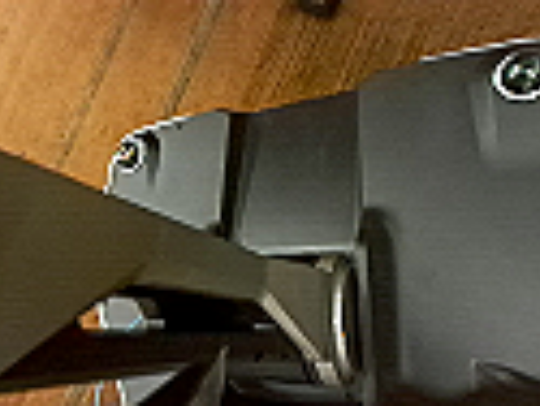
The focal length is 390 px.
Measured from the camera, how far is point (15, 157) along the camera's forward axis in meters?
0.132

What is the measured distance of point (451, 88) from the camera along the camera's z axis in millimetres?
432

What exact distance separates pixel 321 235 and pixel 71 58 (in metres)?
1.018

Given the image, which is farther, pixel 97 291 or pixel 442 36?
pixel 442 36

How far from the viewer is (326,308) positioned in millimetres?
333

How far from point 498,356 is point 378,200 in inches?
7.30

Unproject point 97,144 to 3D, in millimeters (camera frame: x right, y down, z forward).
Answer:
(-454, -154, 1053)

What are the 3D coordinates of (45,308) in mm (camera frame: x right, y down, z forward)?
(-78, 37, 140)

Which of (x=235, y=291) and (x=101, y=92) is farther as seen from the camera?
(x=101, y=92)

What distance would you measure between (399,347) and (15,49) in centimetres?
141.0

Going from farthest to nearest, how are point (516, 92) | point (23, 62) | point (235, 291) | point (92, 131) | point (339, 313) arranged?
1. point (23, 62)
2. point (92, 131)
3. point (516, 92)
4. point (339, 313)
5. point (235, 291)

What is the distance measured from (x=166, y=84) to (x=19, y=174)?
2.959ft

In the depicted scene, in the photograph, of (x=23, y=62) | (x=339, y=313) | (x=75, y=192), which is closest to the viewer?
(x=75, y=192)

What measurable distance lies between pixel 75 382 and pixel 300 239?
33.5 centimetres

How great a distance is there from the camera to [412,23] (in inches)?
26.04

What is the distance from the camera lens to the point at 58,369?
0.158 m

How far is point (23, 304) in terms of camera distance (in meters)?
0.133

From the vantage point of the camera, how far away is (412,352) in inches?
14.23

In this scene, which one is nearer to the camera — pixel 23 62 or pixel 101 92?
pixel 101 92

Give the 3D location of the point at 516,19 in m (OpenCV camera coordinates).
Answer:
(0.362, -0.270, 0.555)

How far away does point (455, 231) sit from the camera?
386 mm

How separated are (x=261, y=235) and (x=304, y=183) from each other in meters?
0.088

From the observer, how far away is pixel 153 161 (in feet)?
1.984
